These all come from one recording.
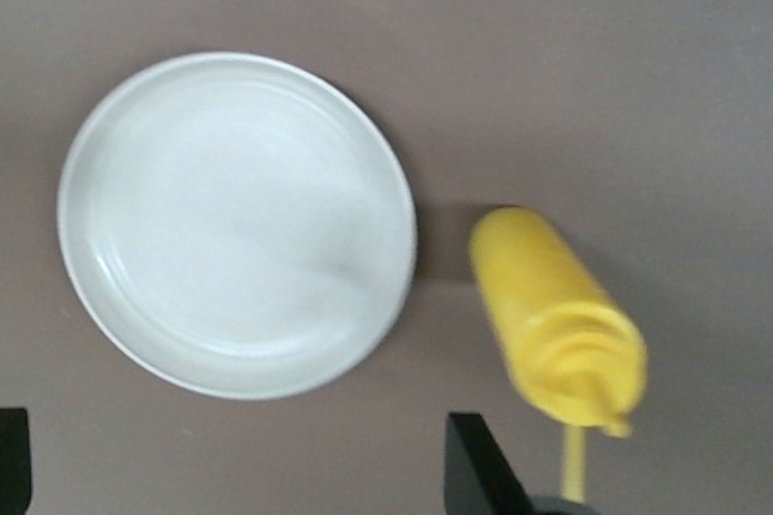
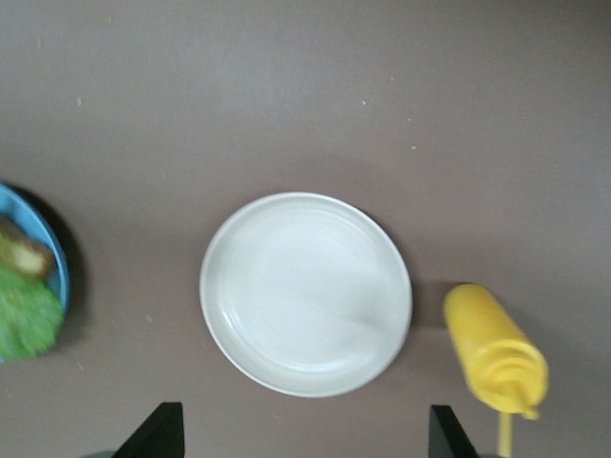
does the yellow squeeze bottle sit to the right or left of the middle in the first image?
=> right
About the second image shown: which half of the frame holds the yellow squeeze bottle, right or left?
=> right
